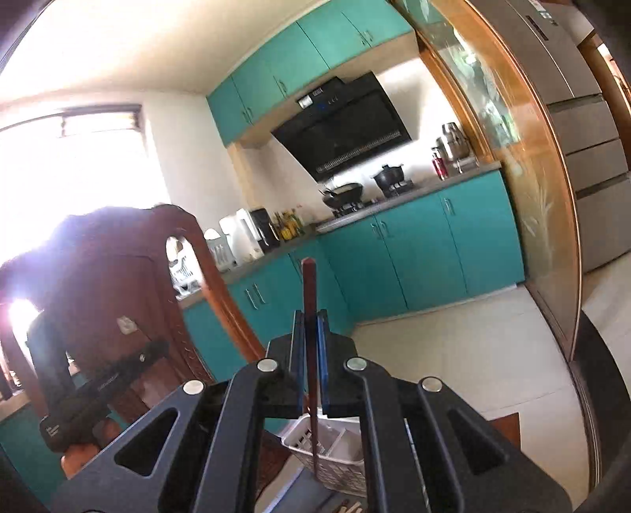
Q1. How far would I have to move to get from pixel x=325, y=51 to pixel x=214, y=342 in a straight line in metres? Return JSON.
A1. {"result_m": 1.80}

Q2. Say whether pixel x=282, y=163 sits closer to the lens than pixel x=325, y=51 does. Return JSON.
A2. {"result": false}

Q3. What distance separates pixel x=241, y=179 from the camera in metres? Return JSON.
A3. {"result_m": 1.83}

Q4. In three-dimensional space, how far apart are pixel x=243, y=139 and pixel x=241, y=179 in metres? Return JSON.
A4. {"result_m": 0.36}

